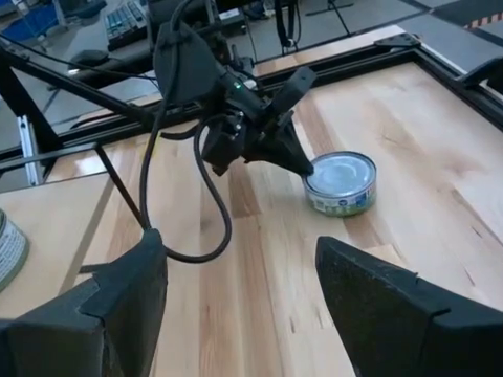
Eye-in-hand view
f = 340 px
the green-labelled tin at (340, 184) width ... 3 inches
the green-labelled tin at (340, 184) camera distance ... 15 inches
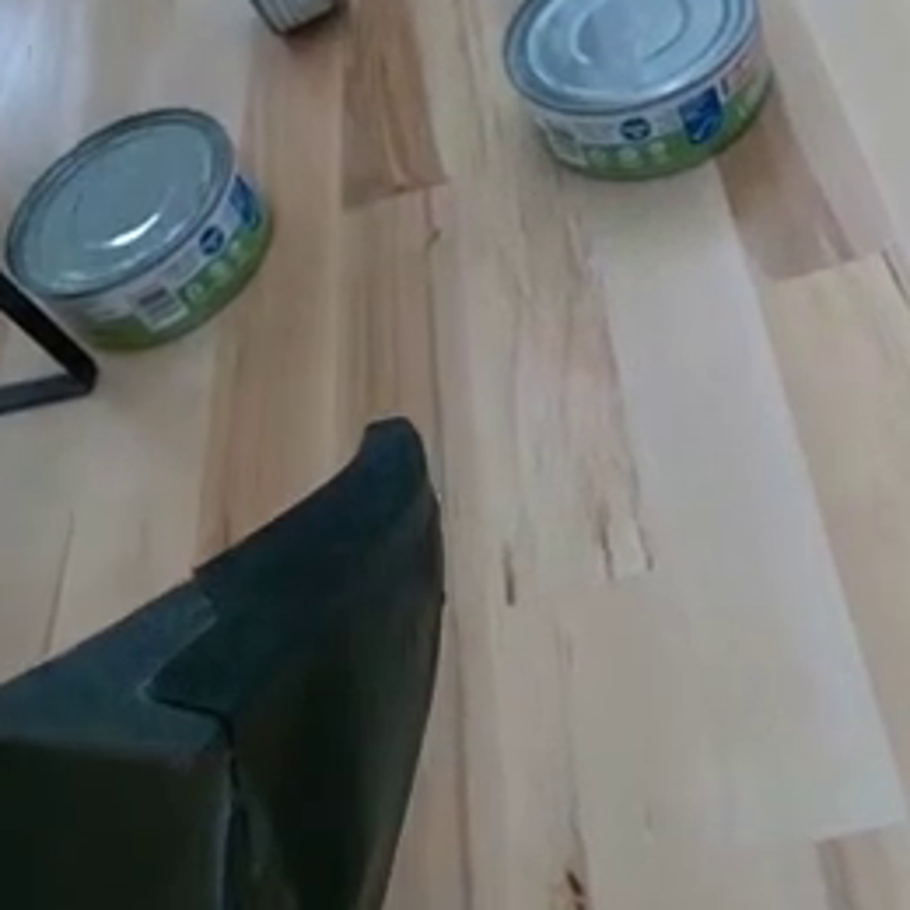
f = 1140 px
the top tin at (638, 22) camera distance ... 15 inches
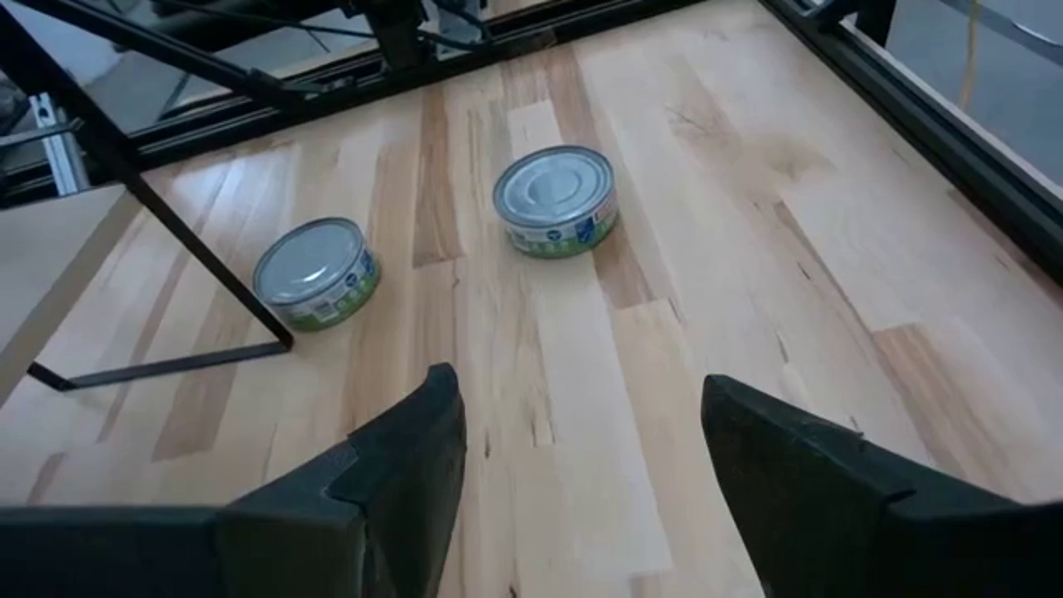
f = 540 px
the green-labelled tin at (316, 271) camera distance ... 15 inches
